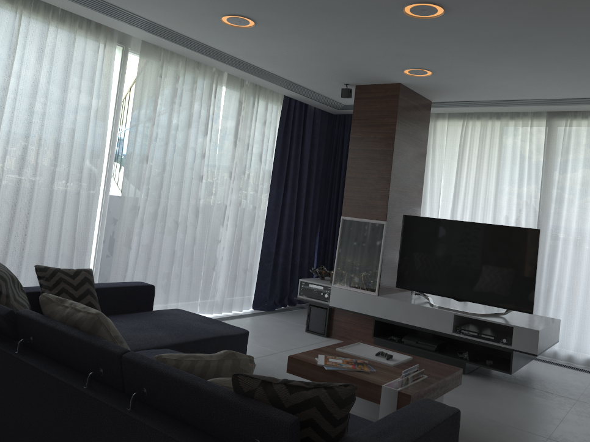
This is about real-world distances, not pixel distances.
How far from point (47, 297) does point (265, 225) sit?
12.7 feet

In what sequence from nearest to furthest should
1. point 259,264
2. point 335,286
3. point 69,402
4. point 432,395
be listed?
1. point 69,402
2. point 432,395
3. point 335,286
4. point 259,264

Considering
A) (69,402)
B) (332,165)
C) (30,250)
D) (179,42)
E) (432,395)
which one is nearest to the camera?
(69,402)

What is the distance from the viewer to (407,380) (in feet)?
10.1

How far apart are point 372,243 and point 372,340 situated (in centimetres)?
91

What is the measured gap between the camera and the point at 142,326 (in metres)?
3.67

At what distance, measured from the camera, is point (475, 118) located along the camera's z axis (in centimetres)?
620

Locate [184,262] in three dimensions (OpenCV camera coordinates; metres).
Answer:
(-1.10, 0.41, 5.45)

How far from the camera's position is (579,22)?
10.5ft

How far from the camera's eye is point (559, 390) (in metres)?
4.56

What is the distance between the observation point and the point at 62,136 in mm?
4297

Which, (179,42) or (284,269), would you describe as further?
(284,269)

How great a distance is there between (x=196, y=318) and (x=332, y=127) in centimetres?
386

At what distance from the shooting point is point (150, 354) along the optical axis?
3170 millimetres

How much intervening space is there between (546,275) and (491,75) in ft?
7.60

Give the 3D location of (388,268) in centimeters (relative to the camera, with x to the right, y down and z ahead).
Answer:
(91, 45, 529)

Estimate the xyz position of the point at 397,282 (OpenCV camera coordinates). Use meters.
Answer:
(0.98, 0.58, 5.23)

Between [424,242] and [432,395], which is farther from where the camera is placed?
[424,242]

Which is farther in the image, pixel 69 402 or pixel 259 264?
pixel 259 264

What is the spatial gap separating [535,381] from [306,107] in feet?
12.9

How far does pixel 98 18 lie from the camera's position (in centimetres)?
414

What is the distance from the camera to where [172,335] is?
361 centimetres

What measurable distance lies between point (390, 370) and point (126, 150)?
3102 mm
